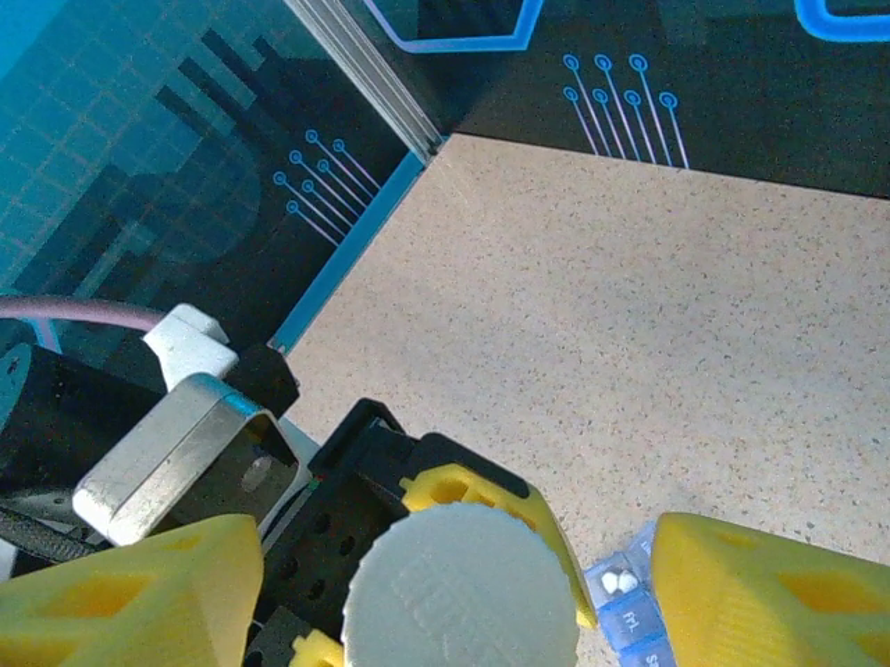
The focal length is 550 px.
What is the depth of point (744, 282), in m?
0.451
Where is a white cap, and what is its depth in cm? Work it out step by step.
Location: (459, 587)
Edge pixels: (351, 585), (568, 585)
Apparent size = 568 - 351 = 217 px
Real size: about 3.8 cm
Distance from the camera = focal length * real size / apparent size = 550 * 3.8 / 217 = 9.6 cm
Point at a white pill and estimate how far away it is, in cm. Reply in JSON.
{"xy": [629, 582], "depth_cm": 38.1}
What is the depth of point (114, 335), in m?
0.674
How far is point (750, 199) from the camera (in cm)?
48.3
